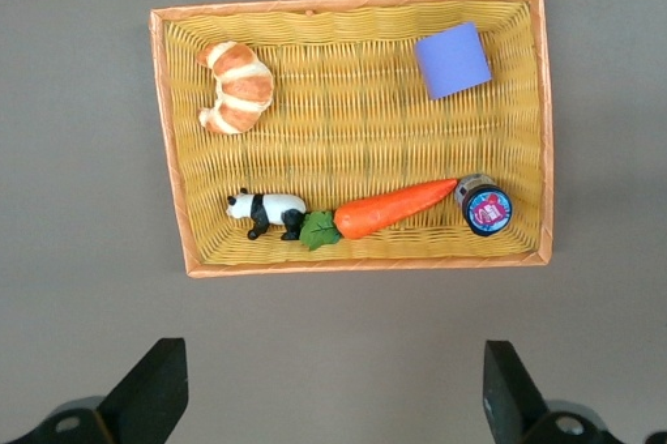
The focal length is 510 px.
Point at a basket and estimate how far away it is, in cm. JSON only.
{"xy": [353, 128], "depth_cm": 57.7}
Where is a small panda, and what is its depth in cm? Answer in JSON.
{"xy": [279, 209], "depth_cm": 56.4}
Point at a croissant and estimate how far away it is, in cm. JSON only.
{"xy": [242, 76], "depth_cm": 52.5}
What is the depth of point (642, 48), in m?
0.560
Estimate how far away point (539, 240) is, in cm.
53.1
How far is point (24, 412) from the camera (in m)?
0.649
